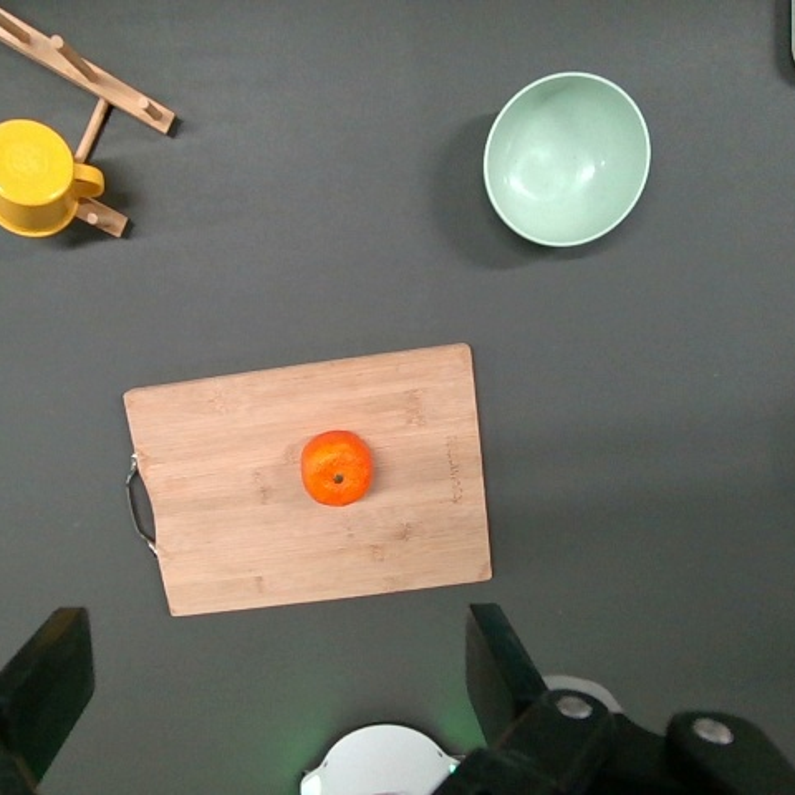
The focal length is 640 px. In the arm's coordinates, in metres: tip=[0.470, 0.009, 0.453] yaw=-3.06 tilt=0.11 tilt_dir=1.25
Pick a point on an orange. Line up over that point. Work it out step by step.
Orange: pixel (337, 456)
Spot straight below the gripper: (330, 383)
Gap right in the image ≈ 0.006 m
Gap up in the image ≈ -0.058 m
Image right, in the arm's axes = (cos(yaw), sin(yaw)) = (cos(-3.06), sin(-3.06)) = (-0.997, -0.082)
Image up, in the arm's axes = (-sin(yaw), cos(yaw)) = (0.082, -0.997)
Move = gap right * image right + gap up * image up = 0.006 * (-0.997, -0.082) + (-0.058) * (0.082, -0.997) = (-0.011, 0.057) m
Goal = tip + move = (0.470, 0.009) + (-0.011, 0.057) = (0.459, 0.066) m
Distance to move = sqrt((-0.011)^2 + 0.057^2) = 0.058 m
Already lined up (within 0.02 m)? 0.058 >= 0.02, so no
